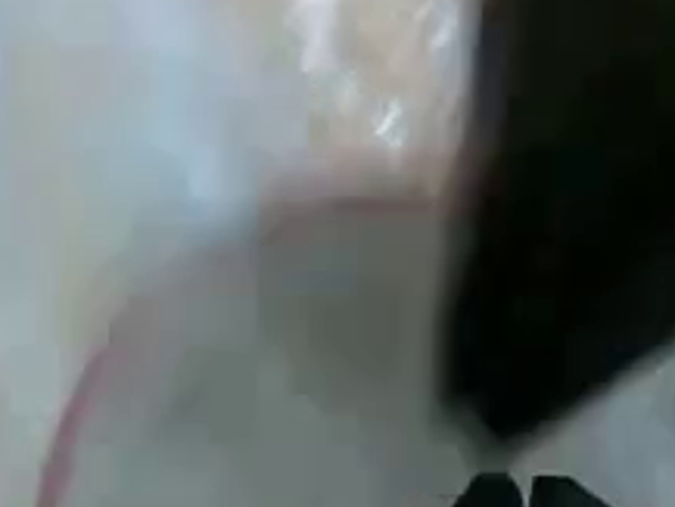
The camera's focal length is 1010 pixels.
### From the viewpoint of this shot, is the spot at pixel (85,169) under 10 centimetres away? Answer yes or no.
No.

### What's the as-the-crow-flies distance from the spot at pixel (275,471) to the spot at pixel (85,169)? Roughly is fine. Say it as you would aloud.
Six centimetres.

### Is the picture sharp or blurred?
It is blurred, with most shapes looking soft and smeared.

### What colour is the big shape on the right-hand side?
Black

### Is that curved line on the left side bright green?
No, the curved line on the left is a pinkish red.

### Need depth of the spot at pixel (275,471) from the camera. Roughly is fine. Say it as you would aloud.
Eighteen centimetres.

